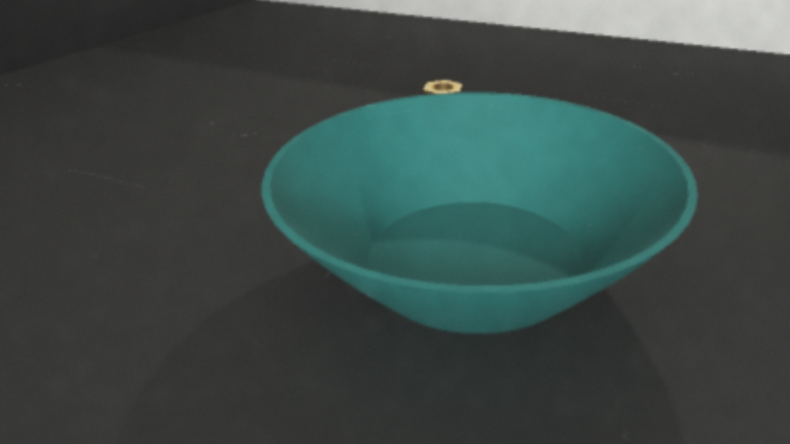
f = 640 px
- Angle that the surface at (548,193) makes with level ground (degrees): 50 deg
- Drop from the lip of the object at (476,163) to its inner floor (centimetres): 5.7 centimetres
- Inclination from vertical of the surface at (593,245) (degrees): 40 deg
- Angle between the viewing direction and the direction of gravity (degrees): 59 deg
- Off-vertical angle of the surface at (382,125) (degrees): 35 deg
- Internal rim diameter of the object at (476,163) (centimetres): 20.9 centimetres
